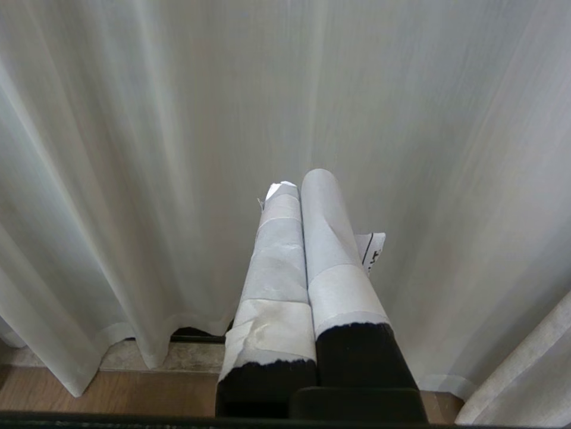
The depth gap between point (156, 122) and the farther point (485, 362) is 25.3 cm.
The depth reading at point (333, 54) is 43.6 cm.
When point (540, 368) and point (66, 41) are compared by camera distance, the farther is point (540, 368).
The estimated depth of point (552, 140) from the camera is 45.5 cm.
